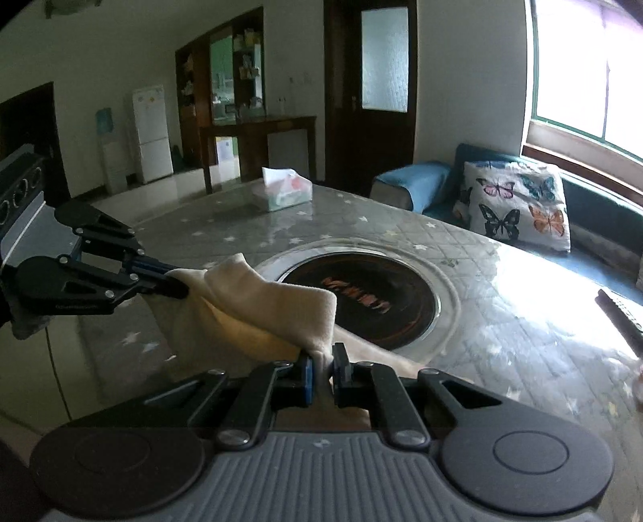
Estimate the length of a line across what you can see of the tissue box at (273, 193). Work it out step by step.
Real size ≈ 15.0 cm
Opposite edges: (252, 199), (311, 183)
Size in pixels = √((311 - 252)² + (199 - 183)²) = 61 px
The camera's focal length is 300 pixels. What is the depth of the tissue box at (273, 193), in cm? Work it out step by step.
Distance = focal length × real size / size in pixels = 300 × 15.0 / 61 = 73.8 cm
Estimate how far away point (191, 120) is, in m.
3.91
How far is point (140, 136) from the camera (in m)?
3.26
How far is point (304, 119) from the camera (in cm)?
241.7
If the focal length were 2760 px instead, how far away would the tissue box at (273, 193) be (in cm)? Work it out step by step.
Distance = focal length × real size / size in pixels = 2760 × 15.0 / 61 = 678.7 cm
